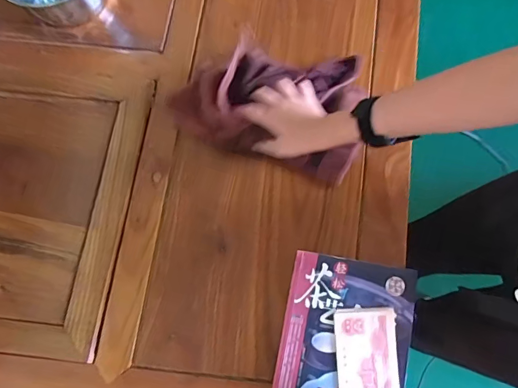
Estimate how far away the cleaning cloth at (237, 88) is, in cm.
60.6
